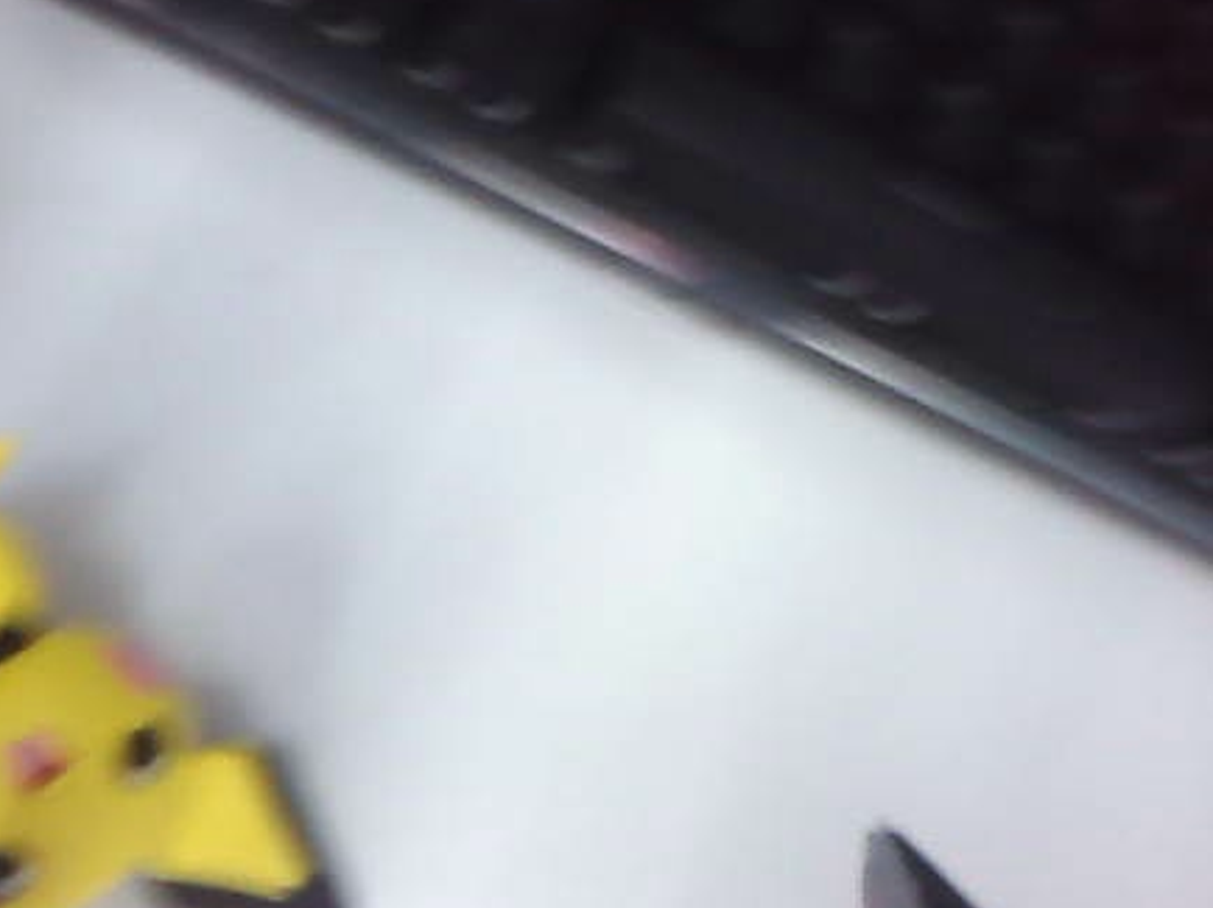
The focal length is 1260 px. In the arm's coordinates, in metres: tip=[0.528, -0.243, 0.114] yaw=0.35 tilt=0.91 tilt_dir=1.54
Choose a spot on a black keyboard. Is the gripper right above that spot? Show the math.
Black keyboard: at (906, 9)
Spot straight below the gripper: (193, 813)
Gap right in the image: about 0.090 m
Gap up in the image: about 0.115 m
Image right, in the arm's axes = (cos(yaw), sin(yaw)) = (cos(0.35), sin(0.35)) = (0.939, 0.343)
Image up, in the arm's axes = (-sin(yaw), cos(yaw)) = (-0.343, 0.939)
Move = gap right * image right + gap up * image up = 0.090 * (0.939, 0.343) + 0.115 * (-0.343, 0.939) = (0.045, 0.139) m
Target = tip + move = (0.528, -0.243) + (0.045, 0.139) = (0.573, -0.104) m
Length of the move = sqrt(0.045^2 + 0.139^2) = 0.146 m
Lined up (within 0.02 m)? 0.146 >= 0.02, so no
